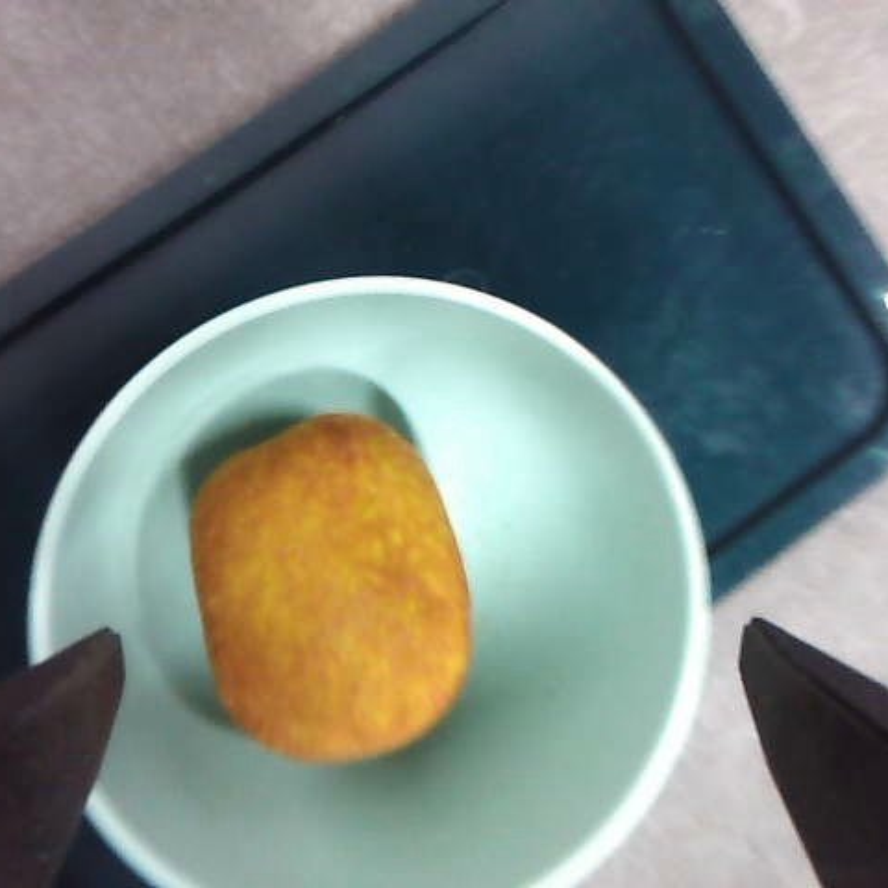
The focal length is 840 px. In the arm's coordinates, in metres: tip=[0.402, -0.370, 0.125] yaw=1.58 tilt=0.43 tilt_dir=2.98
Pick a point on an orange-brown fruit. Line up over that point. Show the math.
Orange-brown fruit: at (332, 583)
Where the gripper would land: (424, 607)
Gap right in the image ≈ -0.018 m
Gap up in the image ≈ 0.005 m
Image right, in the arm's axes = (cos(yaw), sin(yaw)) = (cos(1.58), sin(1.58)) = (-0.009, 1.000)
Image up, in the arm's axes = (-sin(yaw), cos(yaw)) = (-1.000, -0.009)
Move = gap right × image right + gap up × image up = -0.018 × (-0.009, 1.000) + 0.005 × (-1.000, -0.009) = (-0.005, -0.018) m
Goal = tip + move = (0.402, -0.370) + (-0.005, -0.018) = (0.397, -0.388) m
Distance to move = √((-0.005)² + (-0.018)²) = 0.019 m
Lined up already (within 0.02 m)? 0.019 < 0.02, so yes
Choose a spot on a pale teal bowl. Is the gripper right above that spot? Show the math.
Pale teal bowl: at (570, 426)
Where the gripper would land: (424, 607)
Gap right in the image ≈ 0.031 m
Gap up in the image ≈ 0.037 m
Image right, in the arm's axes = (cos(yaw), sin(yaw)) = (cos(1.58), sin(1.58)) = (-0.009, 1.000)
Image up, in the arm's axes = (-sin(yaw), cos(yaw)) = (-1.000, -0.009)
Move = gap right × image right + gap up × image up = 0.031 × (-0.009, 1.000) + 0.037 × (-1.000, -0.009) = (-0.037, 0.031) m
Goal = tip + move = (0.402, -0.370) + (-0.037, 0.031) = (0.365, -0.339) m
Distance to move = √((-0.037)² + 0.031²) = 0.048 m
Lined up (within 0.02 m)? 0.048 ≥ 0.02, so no
